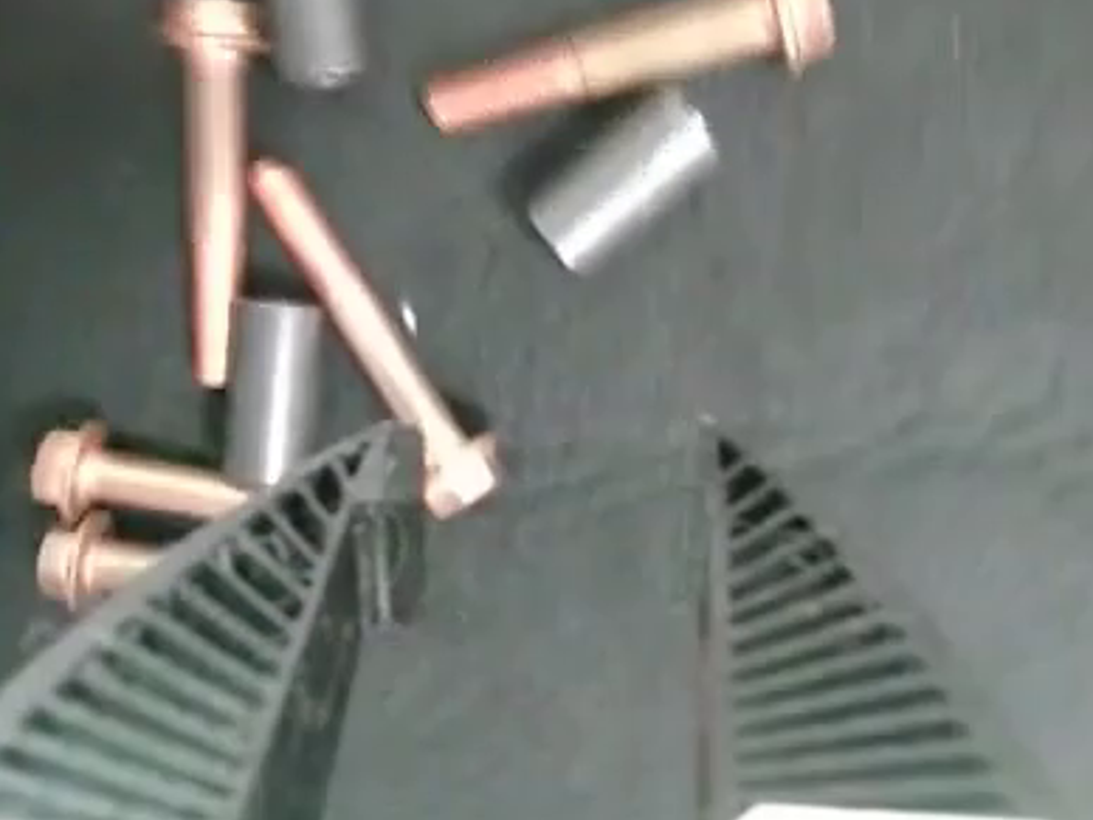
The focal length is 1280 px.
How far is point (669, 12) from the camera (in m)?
0.247
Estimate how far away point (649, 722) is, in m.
0.250
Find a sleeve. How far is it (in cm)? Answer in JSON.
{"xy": [271, 384], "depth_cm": 25.3}
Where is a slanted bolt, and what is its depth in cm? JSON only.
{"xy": [356, 317], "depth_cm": 25.6}
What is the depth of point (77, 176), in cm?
28.4
